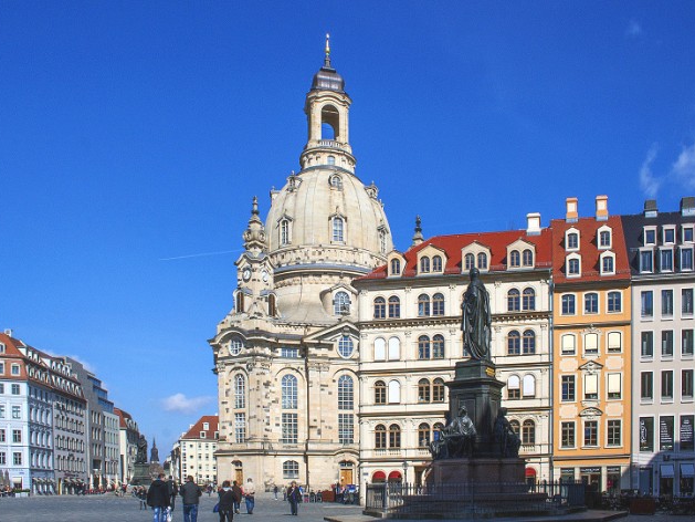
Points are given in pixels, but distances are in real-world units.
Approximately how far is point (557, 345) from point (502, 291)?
4.85 m

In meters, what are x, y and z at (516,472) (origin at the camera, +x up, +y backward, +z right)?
(-7.19, -36.14, 5.75)

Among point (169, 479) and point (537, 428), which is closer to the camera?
point (169, 479)

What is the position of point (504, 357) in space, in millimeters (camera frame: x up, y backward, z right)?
(-6128, -67391, 9944)

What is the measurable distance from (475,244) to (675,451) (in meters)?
17.6

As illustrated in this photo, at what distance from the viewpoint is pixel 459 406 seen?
3709 cm

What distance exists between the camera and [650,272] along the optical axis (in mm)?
65069

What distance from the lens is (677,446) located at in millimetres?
62895

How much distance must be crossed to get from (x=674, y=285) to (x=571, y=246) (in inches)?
281

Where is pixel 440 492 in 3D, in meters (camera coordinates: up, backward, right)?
(-7.69, -35.29, 3.08)

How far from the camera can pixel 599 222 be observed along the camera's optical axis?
70.5 metres

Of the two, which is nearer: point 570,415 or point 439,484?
point 439,484

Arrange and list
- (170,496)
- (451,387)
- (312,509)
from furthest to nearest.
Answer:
(312,509), (451,387), (170,496)

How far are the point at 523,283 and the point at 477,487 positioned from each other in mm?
33662

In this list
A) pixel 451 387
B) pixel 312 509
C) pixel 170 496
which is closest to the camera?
pixel 170 496

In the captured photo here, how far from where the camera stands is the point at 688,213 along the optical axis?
6774 centimetres

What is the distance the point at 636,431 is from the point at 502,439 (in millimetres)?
30356

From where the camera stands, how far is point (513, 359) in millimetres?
67148

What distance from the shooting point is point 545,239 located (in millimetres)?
70684

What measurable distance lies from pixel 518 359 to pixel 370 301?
10530 mm

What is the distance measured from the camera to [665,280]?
64.3m

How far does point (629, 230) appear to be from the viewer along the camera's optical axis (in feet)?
227

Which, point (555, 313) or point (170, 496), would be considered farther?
point (555, 313)
